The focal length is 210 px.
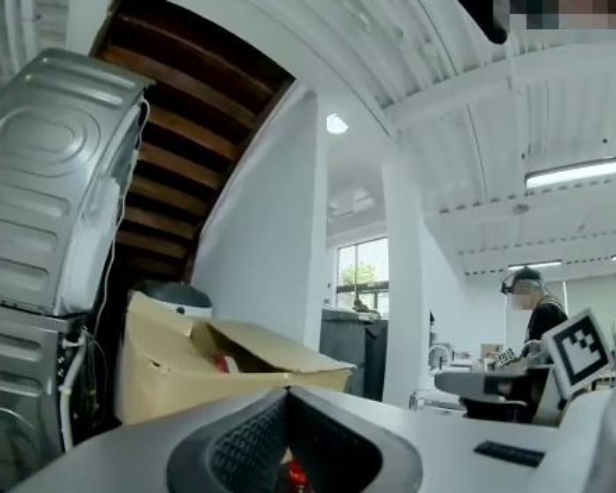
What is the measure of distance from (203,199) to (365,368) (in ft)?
6.136

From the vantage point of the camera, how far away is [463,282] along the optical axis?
5.240m

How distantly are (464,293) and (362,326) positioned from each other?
566.5cm

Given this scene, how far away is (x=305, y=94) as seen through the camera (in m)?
1.471

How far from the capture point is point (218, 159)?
154.8cm

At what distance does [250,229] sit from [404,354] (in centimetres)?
130.1

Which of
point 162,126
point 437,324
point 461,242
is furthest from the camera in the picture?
point 437,324

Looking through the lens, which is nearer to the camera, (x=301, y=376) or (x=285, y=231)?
(x=301, y=376)

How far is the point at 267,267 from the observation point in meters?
1.095

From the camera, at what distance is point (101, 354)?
66.8 cm

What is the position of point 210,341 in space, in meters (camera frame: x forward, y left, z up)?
(0.761, 0.409, -0.392)

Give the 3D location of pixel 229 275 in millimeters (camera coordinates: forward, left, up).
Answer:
(1380, 539, -194)

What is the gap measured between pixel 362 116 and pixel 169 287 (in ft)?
5.620

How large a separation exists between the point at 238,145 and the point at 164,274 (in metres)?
1.463

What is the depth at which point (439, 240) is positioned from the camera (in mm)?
3311

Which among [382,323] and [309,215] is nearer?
[309,215]

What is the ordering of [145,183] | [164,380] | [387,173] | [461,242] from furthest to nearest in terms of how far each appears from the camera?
[461,242]
[387,173]
[145,183]
[164,380]

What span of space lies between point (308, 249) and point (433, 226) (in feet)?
9.326

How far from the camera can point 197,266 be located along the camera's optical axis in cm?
199.1

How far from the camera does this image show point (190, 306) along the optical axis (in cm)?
106.6

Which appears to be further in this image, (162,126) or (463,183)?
(463,183)

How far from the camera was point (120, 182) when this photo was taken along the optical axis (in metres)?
0.665

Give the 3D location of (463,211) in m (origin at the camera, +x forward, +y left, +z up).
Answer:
(2.710, -2.163, 0.555)
